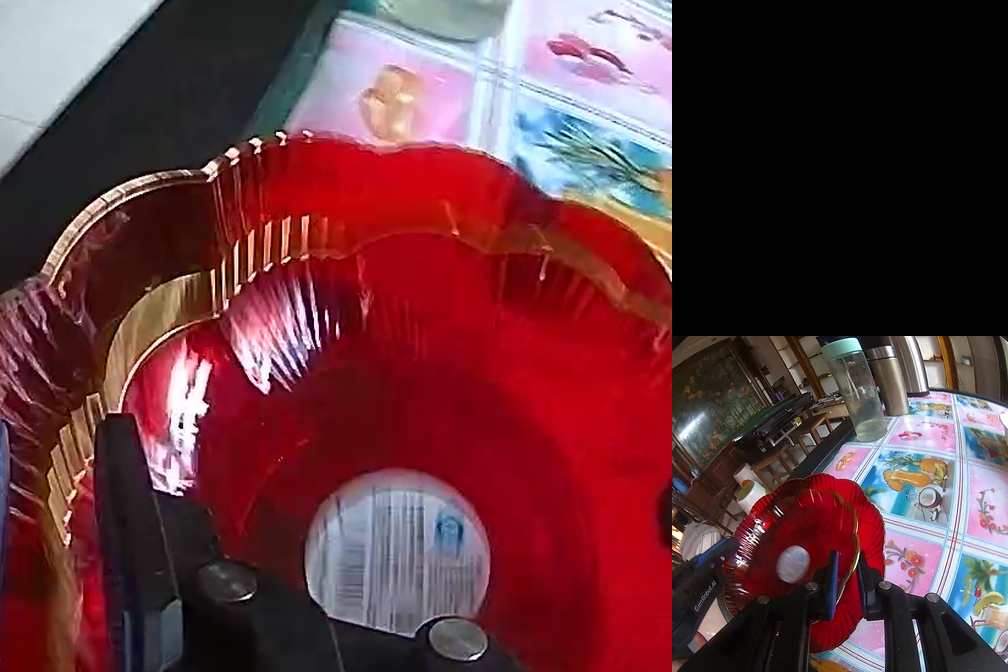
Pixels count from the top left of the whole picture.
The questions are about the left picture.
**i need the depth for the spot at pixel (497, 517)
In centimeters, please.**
20

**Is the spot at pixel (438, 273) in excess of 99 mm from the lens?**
Yes

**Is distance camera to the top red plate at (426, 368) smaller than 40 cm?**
Yes

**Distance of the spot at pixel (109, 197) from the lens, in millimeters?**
166

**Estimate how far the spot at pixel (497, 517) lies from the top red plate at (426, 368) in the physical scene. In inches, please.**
2

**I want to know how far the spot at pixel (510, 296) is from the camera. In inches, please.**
8

